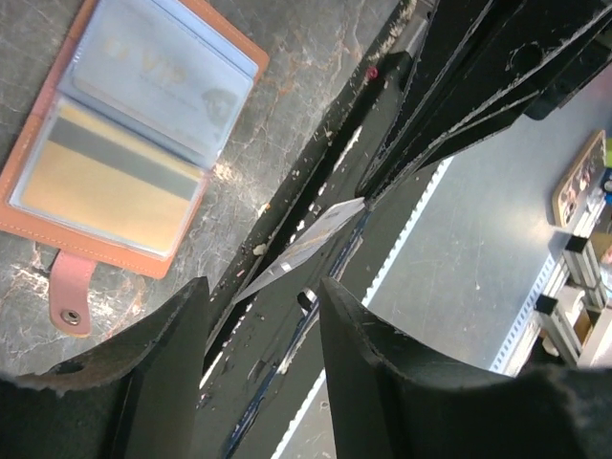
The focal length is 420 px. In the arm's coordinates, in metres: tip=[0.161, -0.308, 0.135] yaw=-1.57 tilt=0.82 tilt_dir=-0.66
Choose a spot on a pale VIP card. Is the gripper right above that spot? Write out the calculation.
Pale VIP card: pixel (163, 77)
Where the gripper would land: (154, 219)
Error right in the image: about 0.009 m
Error up in the image: about 0.079 m
Image right, in the arm's axes = (cos(yaw), sin(yaw)) = (cos(-1.57), sin(-1.57)) = (0.001, -1.000)
Image up, in the arm's axes = (-sin(yaw), cos(yaw)) = (1.000, 0.001)
Move = error right * image right + error up * image up = 0.009 * (0.001, -1.000) + 0.079 * (1.000, 0.001) = (0.079, -0.009) m
Goal = tip + move = (0.161, -0.308) + (0.079, -0.009) = (0.240, -0.317) m
Length of the move = sqrt(0.079^2 + (-0.009)^2) = 0.080 m
Lined up (within 0.02 m)? 0.080 >= 0.02, so no
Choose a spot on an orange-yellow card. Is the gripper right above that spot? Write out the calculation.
Orange-yellow card: pixel (100, 176)
Where the gripper would land: (154, 219)
Error right in the image: about -0.028 m
Error up in the image: about 0.028 m
Image right, in the arm's axes = (cos(yaw), sin(yaw)) = (cos(-1.57), sin(-1.57)) = (0.001, -1.000)
Image up, in the arm's axes = (-sin(yaw), cos(yaw)) = (1.000, 0.001)
Move = error right * image right + error up * image up = -0.028 * (0.001, -1.000) + 0.028 * (1.000, 0.001) = (0.028, 0.028) m
Goal = tip + move = (0.161, -0.308) + (0.028, 0.028) = (0.189, -0.280) m
Length of the move = sqrt(0.028^2 + 0.028^2) = 0.040 m
Lined up (within 0.02 m)? 0.040 >= 0.02, so no
